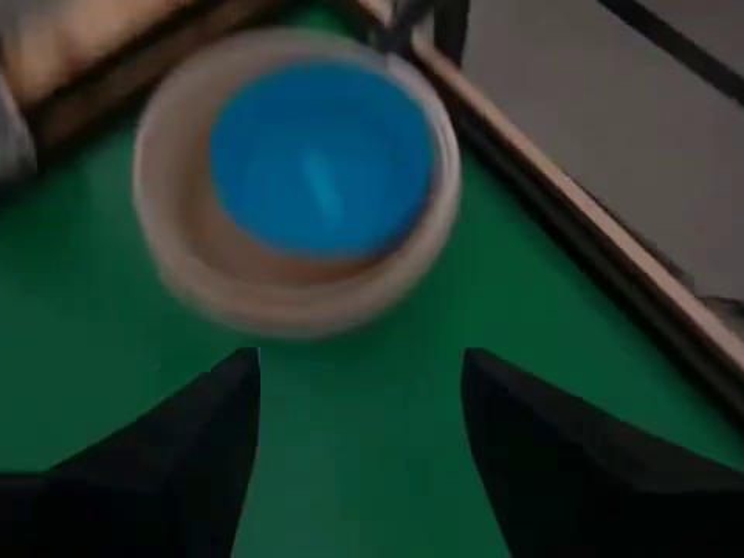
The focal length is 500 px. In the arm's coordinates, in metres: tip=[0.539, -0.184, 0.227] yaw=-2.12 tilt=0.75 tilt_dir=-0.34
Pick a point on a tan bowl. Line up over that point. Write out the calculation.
Tan bowl: at (281, 295)
Spot straight below the gripper: (396, 440)
Offset right in the picture ≈ -0.054 m
Offset up in the picture ≈ 0.068 m
Picture right, in the arm's axes = (cos(yaw), sin(yaw)) = (cos(-2.12), sin(-2.12)) = (-0.522, -0.853)
Picture up, in the arm's axes = (-sin(yaw), cos(yaw)) = (0.853, -0.522)
Move = offset right × picture right + offset up × picture up = -0.054 × (-0.522, -0.853) + 0.068 × (0.853, -0.522) = (0.086, 0.011) m
Goal = tip + move = (0.539, -0.184) + (0.086, 0.011) = (0.625, -0.173) m
Length of the move = √(0.086² + 0.011²) = 0.087 m
Lined up before the move (within 0.02 m)? 0.087 ≥ 0.02, so no
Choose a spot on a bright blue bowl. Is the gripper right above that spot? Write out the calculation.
Bright blue bowl: at (321, 141)
Spot straight below the gripper: (396, 440)
Offset right in the picture ≈ -0.033 m
Offset up in the picture ≈ 0.169 m
Picture right, in the arm's axes = (cos(yaw), sin(yaw)) = (cos(-2.12), sin(-2.12)) = (-0.522, -0.853)
Picture up, in the arm's axes = (-sin(yaw), cos(yaw)) = (0.853, -0.522)
Move = offset right × picture right + offset up × picture up = -0.033 × (-0.522, -0.853) + 0.169 × (0.853, -0.522) = (0.161, -0.060) m
Goal = tip + move = (0.539, -0.184) + (0.161, -0.060) = (0.700, -0.244) m
Length of the move = √(0.161² + (-0.060)²) = 0.172 m
Lined up (within 0.02 m)? 0.172 ≥ 0.02, so no
